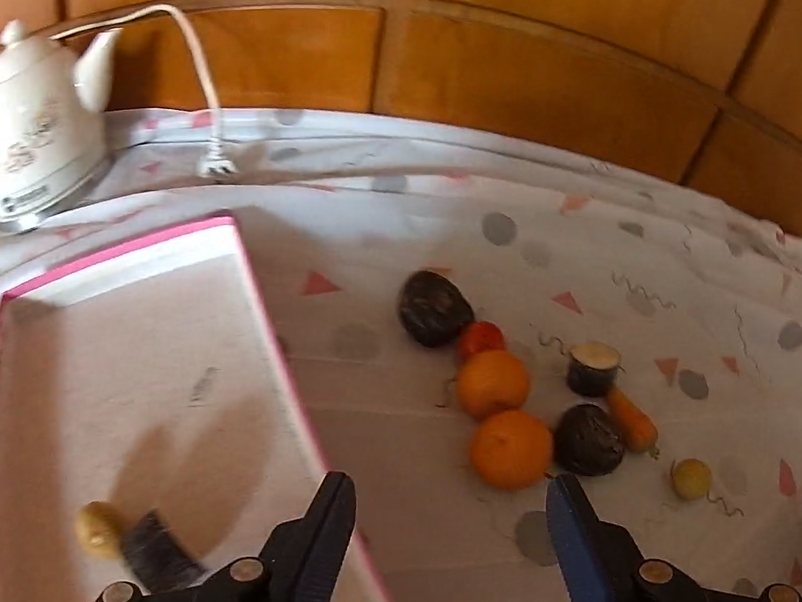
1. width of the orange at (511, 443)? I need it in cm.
4.1 centimeters, roughly.
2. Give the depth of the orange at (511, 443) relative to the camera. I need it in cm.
Close to 21.5 centimeters.
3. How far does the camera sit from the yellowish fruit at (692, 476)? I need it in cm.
About 24.2 centimeters from the camera.
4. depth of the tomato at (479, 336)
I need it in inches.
The camera is 10.5 inches from the tomato at (479, 336).
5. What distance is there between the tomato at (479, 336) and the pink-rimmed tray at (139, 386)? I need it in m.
It's about 0.201 meters.
